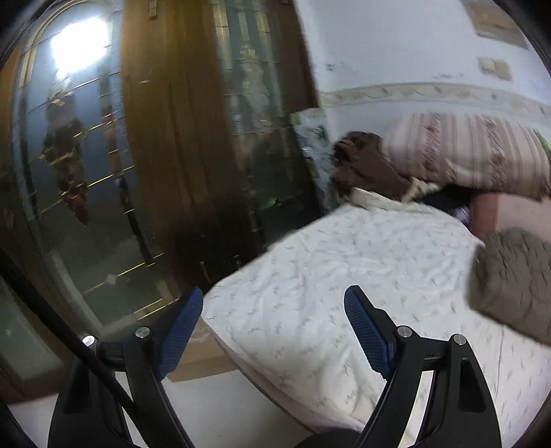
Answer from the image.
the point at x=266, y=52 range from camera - 31 inches.
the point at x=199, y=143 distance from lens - 29 inches.
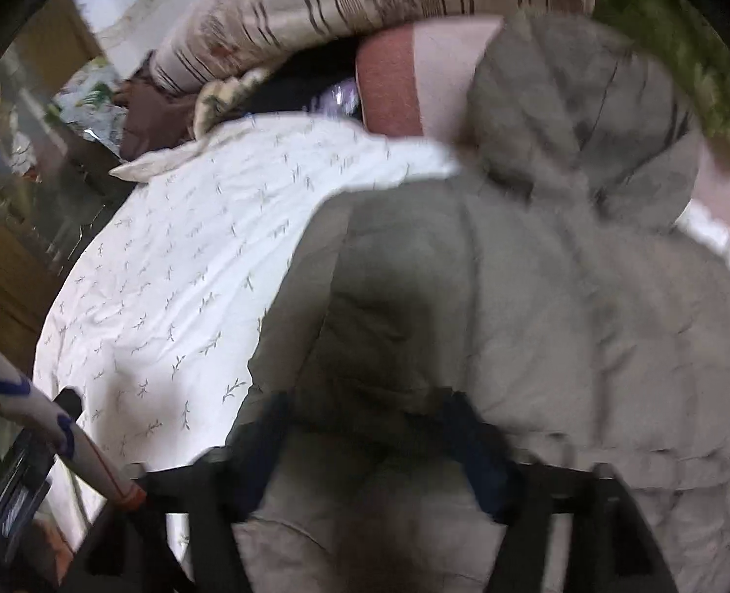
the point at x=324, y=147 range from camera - 15 inches.
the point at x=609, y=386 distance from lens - 5 inches.
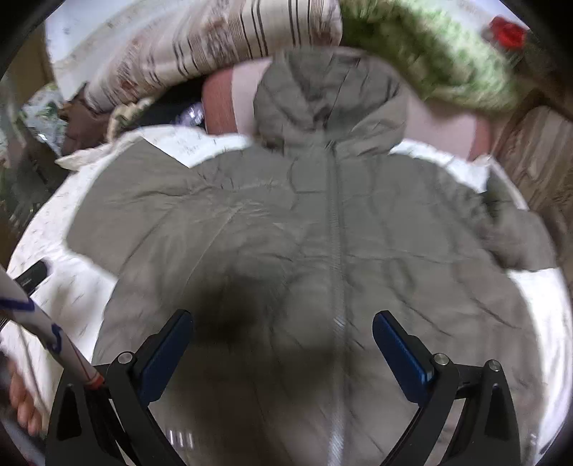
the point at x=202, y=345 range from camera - 7 inches.
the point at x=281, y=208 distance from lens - 11 inches.
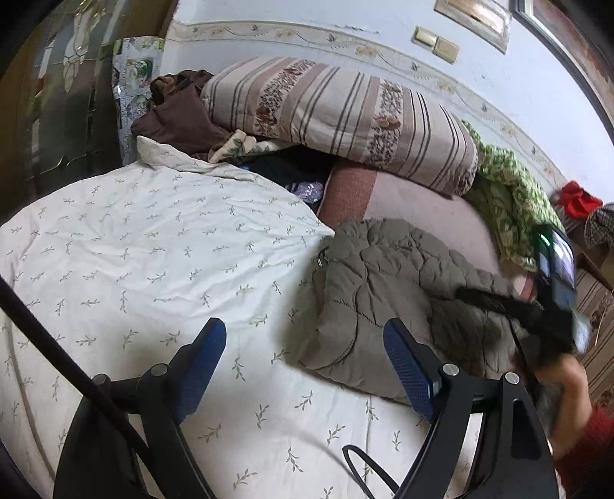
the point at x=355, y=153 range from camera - 20 inches.
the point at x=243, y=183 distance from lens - 20 inches.
